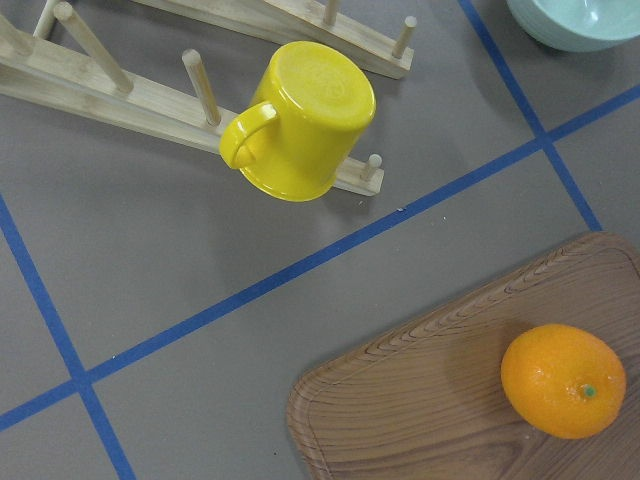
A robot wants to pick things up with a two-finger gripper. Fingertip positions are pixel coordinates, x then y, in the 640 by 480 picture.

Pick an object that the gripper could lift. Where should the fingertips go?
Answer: [[243, 82], [363, 165]]

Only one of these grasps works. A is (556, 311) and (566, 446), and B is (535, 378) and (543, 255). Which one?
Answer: A

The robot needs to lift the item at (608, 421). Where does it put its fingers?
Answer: [[541, 444], [567, 313]]

